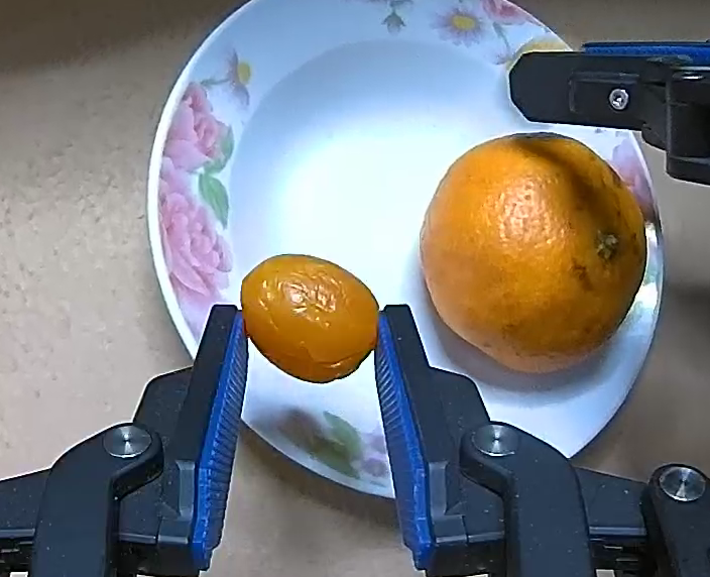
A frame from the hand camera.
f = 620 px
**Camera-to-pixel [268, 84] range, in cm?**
17.5 cm

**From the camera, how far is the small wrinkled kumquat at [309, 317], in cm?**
11.4 cm

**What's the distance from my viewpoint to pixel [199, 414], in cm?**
8.8 cm

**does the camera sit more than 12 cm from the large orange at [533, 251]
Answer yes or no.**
Yes

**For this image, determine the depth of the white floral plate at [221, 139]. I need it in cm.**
16.7 cm

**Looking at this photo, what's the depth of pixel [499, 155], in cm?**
16.2 cm

